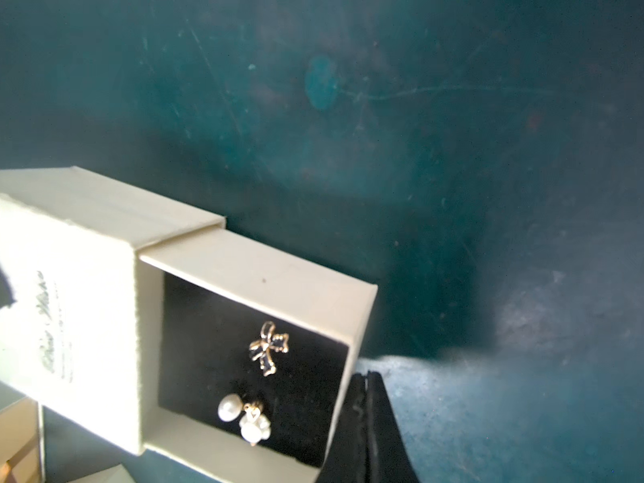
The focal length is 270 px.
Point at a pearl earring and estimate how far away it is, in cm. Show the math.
Position in the image: (255, 423)
Edge pixels: (225, 397), (269, 435)
Size in pixels = √((269 − 225)² + (435 − 397)²) = 58 px
True size ≈ 2.5 cm
Distance = focal length × true size ÷ size in pixels = 270 × 2.5 ÷ 58 = 11.6 cm
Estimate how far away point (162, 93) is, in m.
0.11
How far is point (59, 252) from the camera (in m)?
0.08
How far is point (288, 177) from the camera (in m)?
0.10
